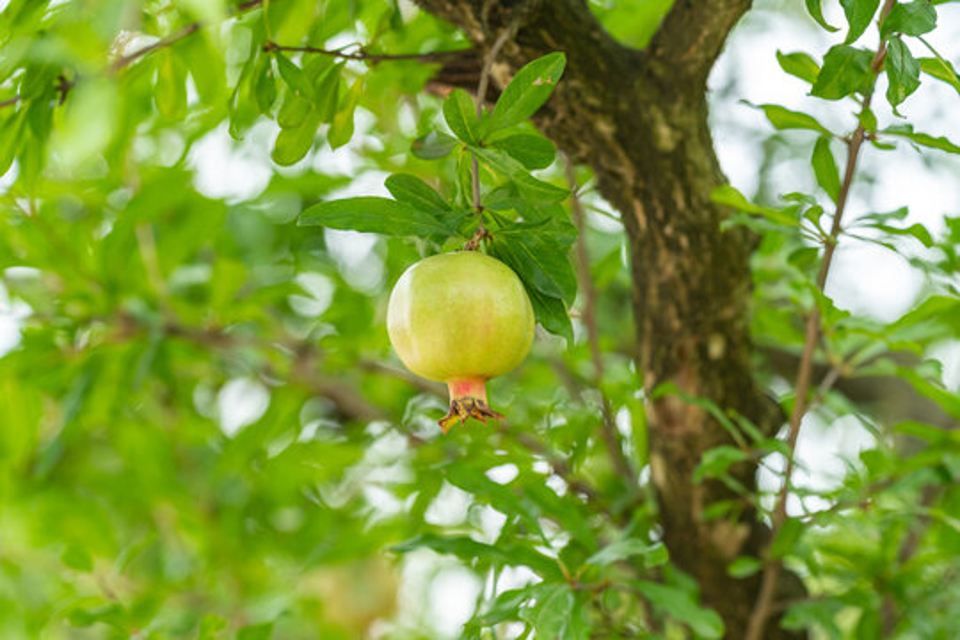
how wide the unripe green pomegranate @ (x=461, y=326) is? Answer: I'd say 3 in.
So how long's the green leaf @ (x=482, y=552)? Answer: I'd put the green leaf @ (x=482, y=552) at 4 in.
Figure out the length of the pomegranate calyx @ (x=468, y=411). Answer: I'd put the pomegranate calyx @ (x=468, y=411) at 1 in.
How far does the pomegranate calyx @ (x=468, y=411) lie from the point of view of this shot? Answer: I'd estimate 26 in.
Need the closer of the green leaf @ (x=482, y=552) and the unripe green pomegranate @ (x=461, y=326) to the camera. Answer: The closer one is the unripe green pomegranate.
